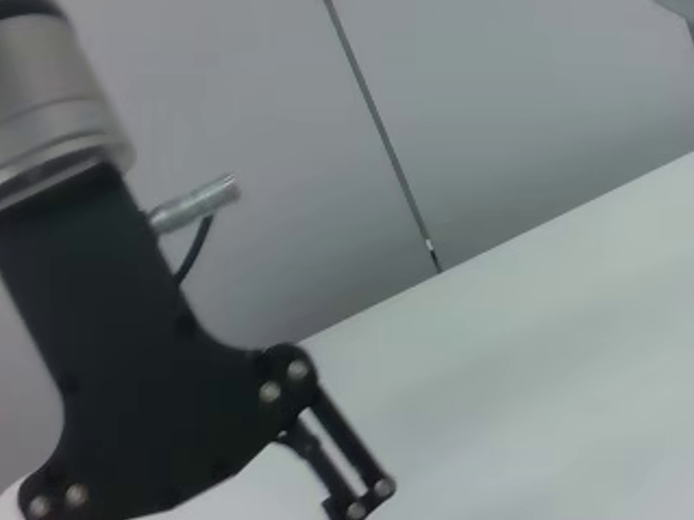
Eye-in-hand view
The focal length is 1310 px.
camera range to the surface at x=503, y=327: 68 centimeters.
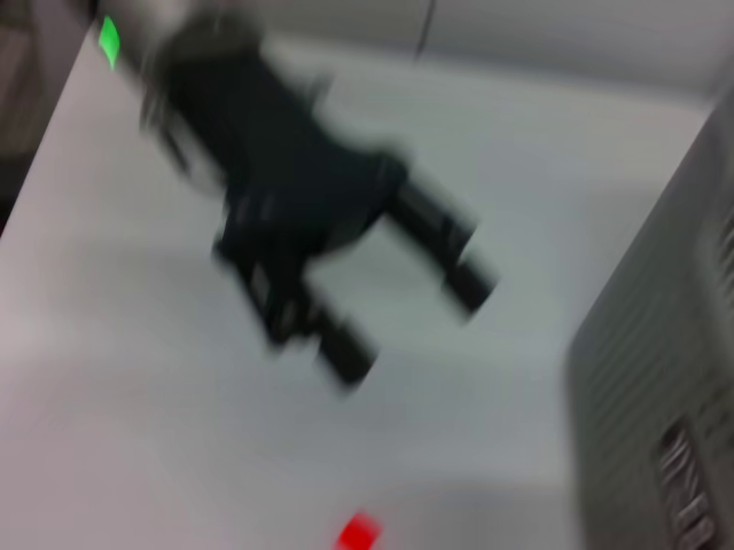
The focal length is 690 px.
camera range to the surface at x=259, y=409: 41 centimeters.
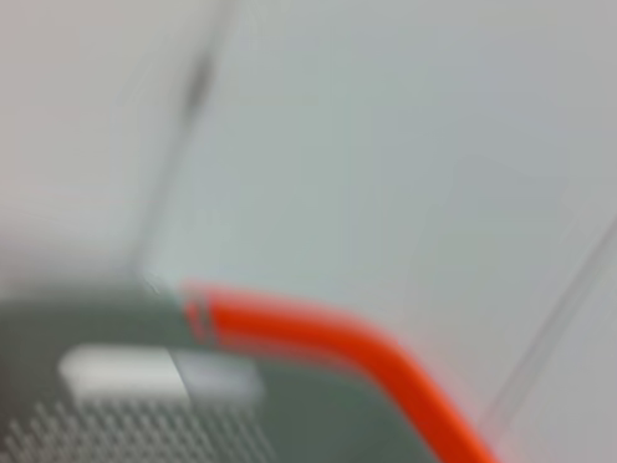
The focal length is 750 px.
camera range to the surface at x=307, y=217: 59 centimeters.
